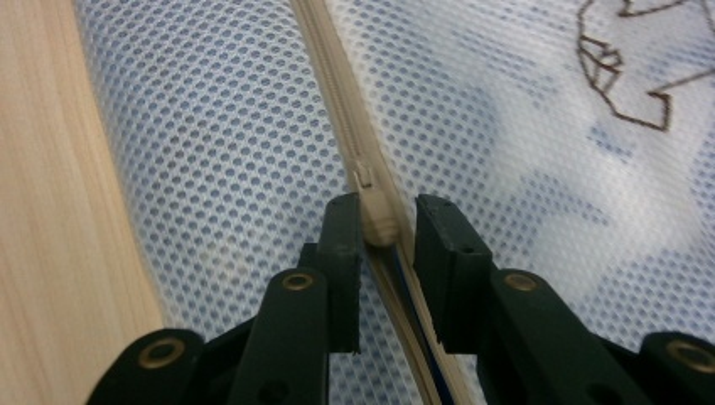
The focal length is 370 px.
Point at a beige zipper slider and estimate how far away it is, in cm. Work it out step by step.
Location: (380, 226)
Edges: (370, 167), (383, 245)
Apparent size = sqrt((383 - 370)^2 + (245 - 167)^2) = 79 px
True size: about 2.3 cm
Depth = focal length * true size / apparent size = 370 * 2.3 / 79 = 10.8 cm
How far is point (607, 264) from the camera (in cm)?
11.3
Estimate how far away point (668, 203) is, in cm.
13.4
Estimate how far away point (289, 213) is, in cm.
10.4
